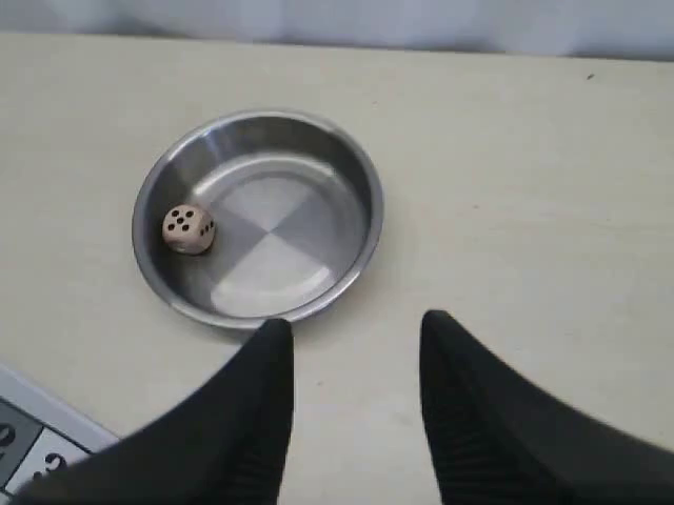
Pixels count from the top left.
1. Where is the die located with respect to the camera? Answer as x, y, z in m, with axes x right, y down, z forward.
(-0.111, -0.004, 0.390)
